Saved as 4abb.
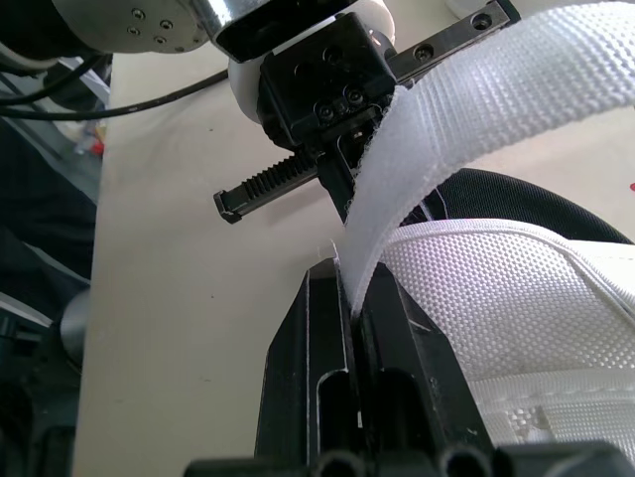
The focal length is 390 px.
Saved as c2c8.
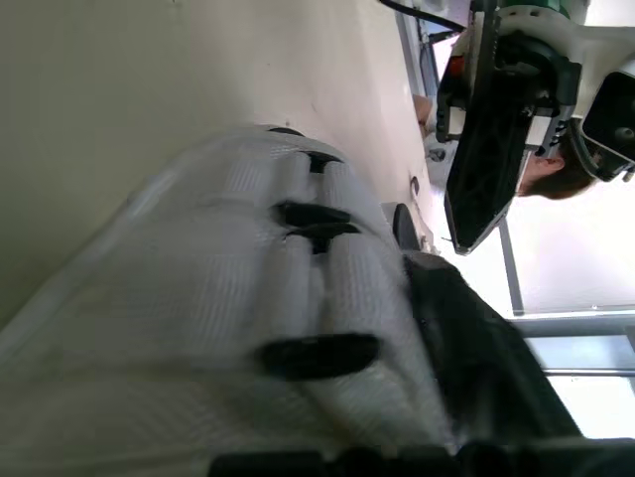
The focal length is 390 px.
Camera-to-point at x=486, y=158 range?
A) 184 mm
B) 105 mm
A
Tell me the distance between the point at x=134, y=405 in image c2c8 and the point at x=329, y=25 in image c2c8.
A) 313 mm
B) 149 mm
A
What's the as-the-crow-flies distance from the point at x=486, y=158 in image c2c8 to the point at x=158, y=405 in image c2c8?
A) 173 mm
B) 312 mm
A
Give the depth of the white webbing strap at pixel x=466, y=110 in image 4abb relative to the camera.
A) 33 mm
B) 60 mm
B
